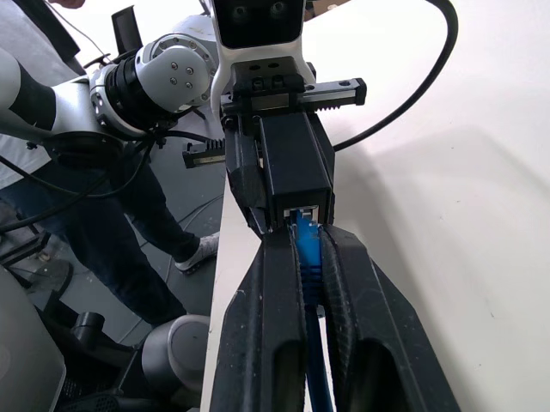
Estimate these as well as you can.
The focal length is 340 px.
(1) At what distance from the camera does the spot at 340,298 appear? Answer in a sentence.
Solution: Relative to the camera, the spot at 340,298 sits at a depth of 0.066 metres.
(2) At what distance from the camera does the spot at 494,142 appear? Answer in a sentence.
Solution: Relative to the camera, the spot at 494,142 sits at a depth of 0.241 metres.
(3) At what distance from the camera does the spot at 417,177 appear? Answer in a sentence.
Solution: Relative to the camera, the spot at 417,177 sits at a depth of 0.248 metres.
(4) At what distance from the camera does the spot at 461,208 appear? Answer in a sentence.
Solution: Relative to the camera, the spot at 461,208 sits at a depth of 0.216 metres.
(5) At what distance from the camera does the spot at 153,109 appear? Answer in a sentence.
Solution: Relative to the camera, the spot at 153,109 sits at a depth of 0.276 metres.
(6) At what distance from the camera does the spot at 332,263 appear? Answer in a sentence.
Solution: Relative to the camera, the spot at 332,263 sits at a depth of 0.075 metres.
